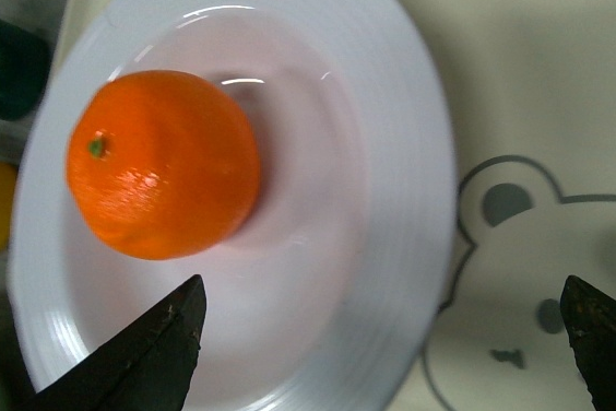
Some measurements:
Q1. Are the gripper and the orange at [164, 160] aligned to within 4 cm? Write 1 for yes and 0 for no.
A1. 0

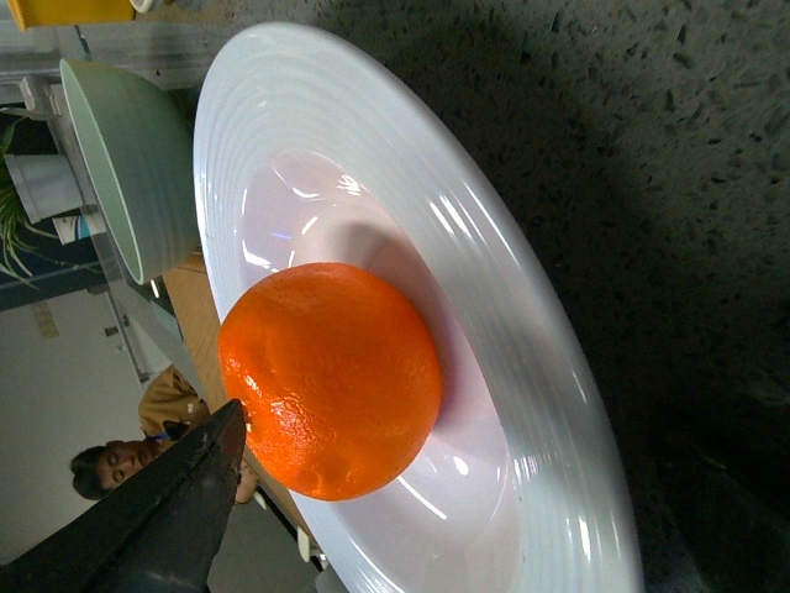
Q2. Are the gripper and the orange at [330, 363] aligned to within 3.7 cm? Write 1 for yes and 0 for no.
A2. 1

